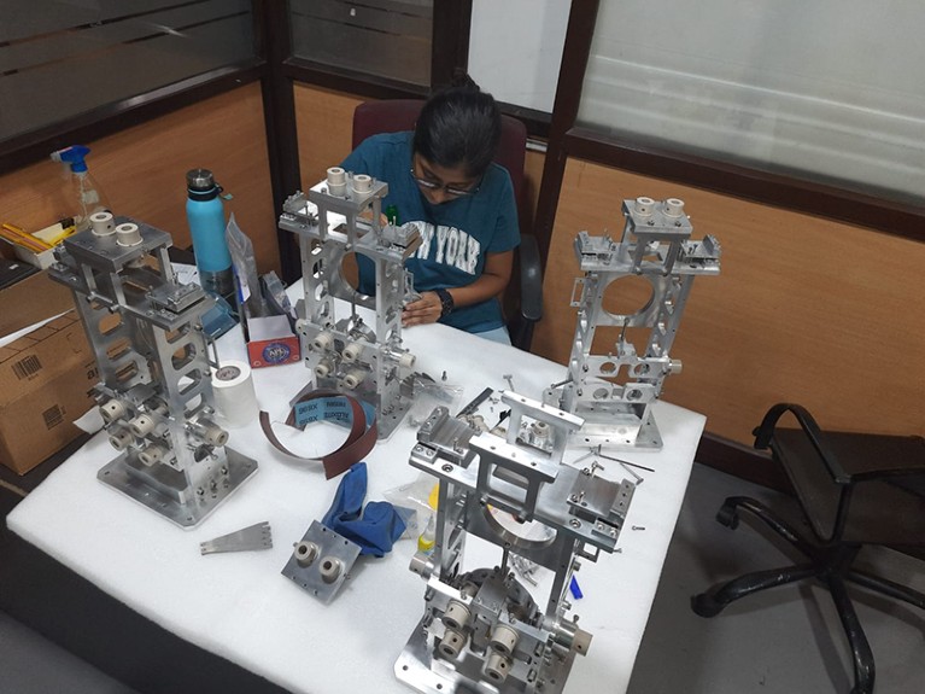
<question>The blue water bottle at x=209, y=232 and the metal base plate at x=170, y=502: which of them is farther from the lens? Tell me briefly.</question>
<answer>The blue water bottle is deeper.</answer>
<question>Give me the longest visible dimension of the metal base plate at x=170, y=502. Roughly is fine. Tell me briefly.</question>
<answer>Around 24 centimeters, longest side.</answer>
<question>Is the breadth of the blue latex glove smaller than 16 centimeters? (yes/no)</question>
<answer>yes</answer>
<question>i need the depth for the blue latex glove
Roughly is fine. Tell me briefly.</question>
<answer>Somewhere near 128 centimeters.</answer>
